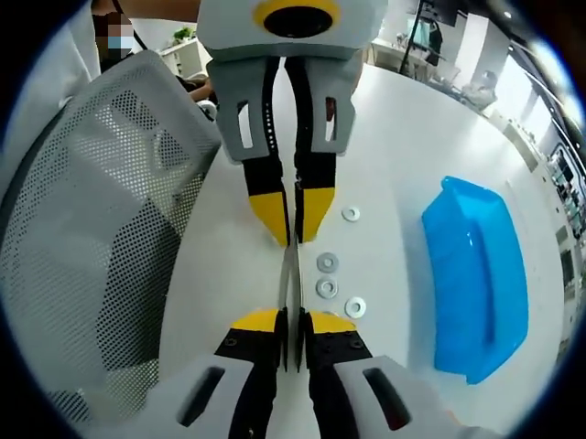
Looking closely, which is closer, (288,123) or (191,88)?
(288,123)

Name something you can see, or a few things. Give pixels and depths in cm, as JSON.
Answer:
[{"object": "washers", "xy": [327, 262], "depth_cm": 14.2}, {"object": "tweezers", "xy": [291, 275], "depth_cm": 13.6}]

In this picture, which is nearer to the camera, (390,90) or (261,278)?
(261,278)

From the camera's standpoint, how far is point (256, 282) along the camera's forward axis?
0.436 ft

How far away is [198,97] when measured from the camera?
54.6 cm

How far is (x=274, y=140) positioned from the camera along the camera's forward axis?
0.328 ft

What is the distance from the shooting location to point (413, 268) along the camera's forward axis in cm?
14.0

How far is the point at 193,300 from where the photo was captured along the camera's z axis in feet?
0.402

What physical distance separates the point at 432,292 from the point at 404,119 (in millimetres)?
281

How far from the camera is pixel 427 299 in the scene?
0.127 meters

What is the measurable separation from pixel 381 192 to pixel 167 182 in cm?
21.6

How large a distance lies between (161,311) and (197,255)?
0.074 meters

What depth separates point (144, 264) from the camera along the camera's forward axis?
133 mm

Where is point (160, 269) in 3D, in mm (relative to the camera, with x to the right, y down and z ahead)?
(-126, 42, 146)

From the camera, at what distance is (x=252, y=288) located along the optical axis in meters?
0.131

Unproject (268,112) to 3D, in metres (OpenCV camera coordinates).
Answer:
(-0.014, -0.061, 0.092)

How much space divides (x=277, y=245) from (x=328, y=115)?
98mm

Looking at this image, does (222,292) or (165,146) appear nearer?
(222,292)
